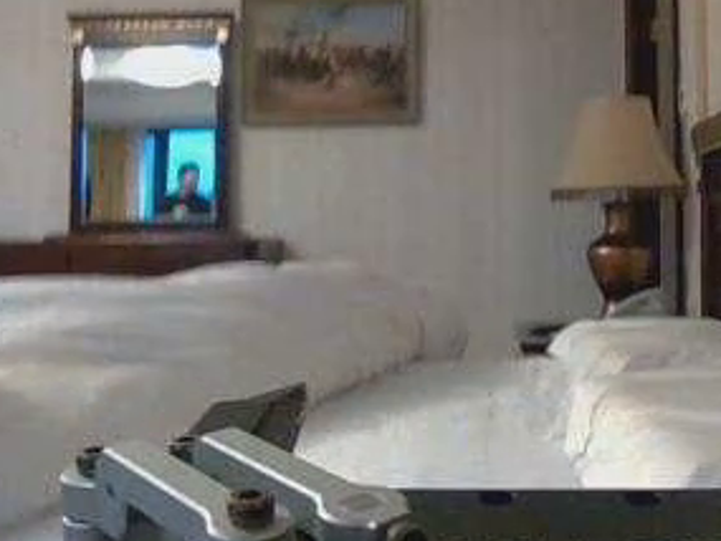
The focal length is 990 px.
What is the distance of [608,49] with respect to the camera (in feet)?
13.850

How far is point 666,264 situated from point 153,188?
2316 mm

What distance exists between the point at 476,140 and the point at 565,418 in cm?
274.6

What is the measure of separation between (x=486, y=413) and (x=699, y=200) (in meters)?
1.087

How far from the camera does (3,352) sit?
1.392 meters

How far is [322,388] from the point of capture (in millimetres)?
1910

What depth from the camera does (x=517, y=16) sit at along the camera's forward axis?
168.10 inches

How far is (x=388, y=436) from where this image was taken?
5.334 feet

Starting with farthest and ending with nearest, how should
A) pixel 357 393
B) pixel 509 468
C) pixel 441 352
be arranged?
pixel 441 352 → pixel 357 393 → pixel 509 468

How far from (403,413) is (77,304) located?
594mm

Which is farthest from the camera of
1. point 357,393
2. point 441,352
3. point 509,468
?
point 441,352

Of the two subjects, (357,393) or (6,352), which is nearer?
(6,352)

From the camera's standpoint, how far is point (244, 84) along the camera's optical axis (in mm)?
4435

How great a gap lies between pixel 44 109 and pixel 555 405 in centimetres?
338.6

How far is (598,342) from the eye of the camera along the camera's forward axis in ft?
6.788

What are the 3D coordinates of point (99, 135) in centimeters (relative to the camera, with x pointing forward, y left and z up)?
(449.5, 112.7, 60.3)

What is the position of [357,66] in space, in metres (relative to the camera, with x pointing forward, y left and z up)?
(4.368, 0.005, 0.904)

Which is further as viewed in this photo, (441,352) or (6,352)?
(441,352)

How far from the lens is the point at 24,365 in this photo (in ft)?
4.474

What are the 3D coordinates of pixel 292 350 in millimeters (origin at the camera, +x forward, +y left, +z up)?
(1825, 116, -139)

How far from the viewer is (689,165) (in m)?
2.948

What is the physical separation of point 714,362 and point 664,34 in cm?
177.5
